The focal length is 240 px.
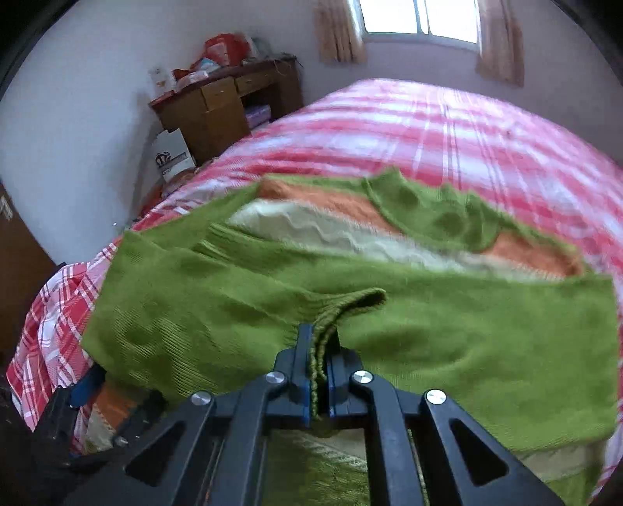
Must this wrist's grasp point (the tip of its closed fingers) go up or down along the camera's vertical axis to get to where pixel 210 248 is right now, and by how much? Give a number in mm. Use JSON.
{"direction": "up", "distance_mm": 51}

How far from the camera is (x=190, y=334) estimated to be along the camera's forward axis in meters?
0.13

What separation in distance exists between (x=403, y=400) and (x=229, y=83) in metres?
1.68

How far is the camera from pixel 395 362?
0.392 feet

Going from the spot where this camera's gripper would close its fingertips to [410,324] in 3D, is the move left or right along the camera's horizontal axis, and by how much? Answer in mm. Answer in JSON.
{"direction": "right", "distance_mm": 56}

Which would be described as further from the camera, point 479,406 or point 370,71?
point 370,71

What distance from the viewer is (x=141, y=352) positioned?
12.7 centimetres

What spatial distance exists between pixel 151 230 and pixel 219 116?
4.382ft

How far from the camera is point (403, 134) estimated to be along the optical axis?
325 millimetres

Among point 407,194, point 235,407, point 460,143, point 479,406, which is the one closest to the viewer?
point 235,407

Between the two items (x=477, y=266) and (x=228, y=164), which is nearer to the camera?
(x=477, y=266)

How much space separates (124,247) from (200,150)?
58.33 inches

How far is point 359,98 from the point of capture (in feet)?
1.82

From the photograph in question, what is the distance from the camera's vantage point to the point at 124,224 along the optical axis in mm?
1277

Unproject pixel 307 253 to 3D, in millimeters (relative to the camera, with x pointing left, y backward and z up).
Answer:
(4, -175, 10)

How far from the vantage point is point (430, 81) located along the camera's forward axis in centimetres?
122.6

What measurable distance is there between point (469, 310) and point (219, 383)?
15.5cm

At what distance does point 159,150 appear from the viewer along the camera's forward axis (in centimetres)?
128.3

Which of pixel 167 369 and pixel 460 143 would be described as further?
pixel 460 143

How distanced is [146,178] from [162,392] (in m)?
1.80

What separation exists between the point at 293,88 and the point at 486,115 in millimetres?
1757

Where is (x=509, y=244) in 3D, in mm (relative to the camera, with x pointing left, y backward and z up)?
(-176, -160, 21)

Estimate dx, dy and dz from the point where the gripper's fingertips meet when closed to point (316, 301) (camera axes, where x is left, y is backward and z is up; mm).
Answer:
(-1, -16, 16)

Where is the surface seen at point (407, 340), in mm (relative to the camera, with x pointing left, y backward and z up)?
(-54, -126, -42)

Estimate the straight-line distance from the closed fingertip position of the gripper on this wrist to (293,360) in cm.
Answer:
3.9

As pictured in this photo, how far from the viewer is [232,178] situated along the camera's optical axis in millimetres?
279

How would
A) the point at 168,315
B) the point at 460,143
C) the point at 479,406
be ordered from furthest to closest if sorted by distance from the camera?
the point at 460,143
the point at 168,315
the point at 479,406
